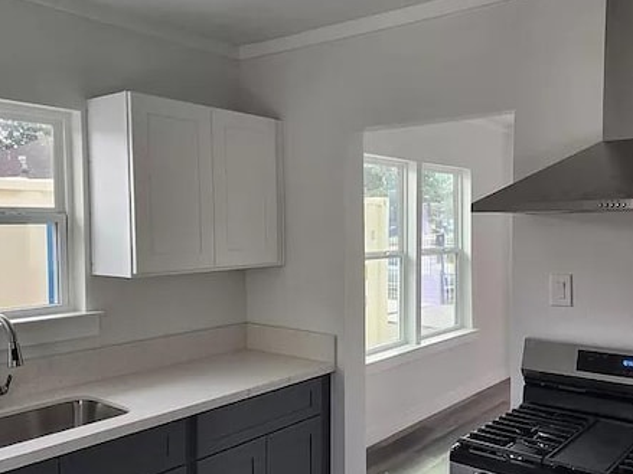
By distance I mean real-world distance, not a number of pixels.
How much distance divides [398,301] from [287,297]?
165cm

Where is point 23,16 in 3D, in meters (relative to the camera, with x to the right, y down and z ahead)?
(-1.12, -0.85, 2.58)

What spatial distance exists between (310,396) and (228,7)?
1.75m

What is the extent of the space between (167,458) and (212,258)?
92 cm

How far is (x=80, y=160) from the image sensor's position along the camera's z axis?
279cm

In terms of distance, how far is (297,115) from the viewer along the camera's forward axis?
3201 millimetres

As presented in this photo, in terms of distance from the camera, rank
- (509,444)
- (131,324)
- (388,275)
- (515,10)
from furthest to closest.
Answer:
(388,275) → (131,324) → (515,10) → (509,444)

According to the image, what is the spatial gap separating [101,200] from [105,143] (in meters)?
0.24

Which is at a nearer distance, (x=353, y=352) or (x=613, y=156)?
(x=613, y=156)

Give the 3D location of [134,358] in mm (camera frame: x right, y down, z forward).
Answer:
(-817, 547, 2936)

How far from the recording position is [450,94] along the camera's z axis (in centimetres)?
267

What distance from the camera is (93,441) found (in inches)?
82.3

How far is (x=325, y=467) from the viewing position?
10.0 ft

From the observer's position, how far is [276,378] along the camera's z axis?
2.77 metres

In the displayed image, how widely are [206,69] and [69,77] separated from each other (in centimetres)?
74

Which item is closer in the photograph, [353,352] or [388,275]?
[353,352]

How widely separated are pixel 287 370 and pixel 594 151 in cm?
159

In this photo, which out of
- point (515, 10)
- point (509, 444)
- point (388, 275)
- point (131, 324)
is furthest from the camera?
point (388, 275)

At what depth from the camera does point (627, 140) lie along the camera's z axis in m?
2.08

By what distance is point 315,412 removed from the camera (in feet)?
9.78

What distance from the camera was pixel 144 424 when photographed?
2.25m

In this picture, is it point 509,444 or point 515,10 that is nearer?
point 509,444

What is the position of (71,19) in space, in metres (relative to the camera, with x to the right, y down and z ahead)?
(-1.00, -0.89, 2.72)
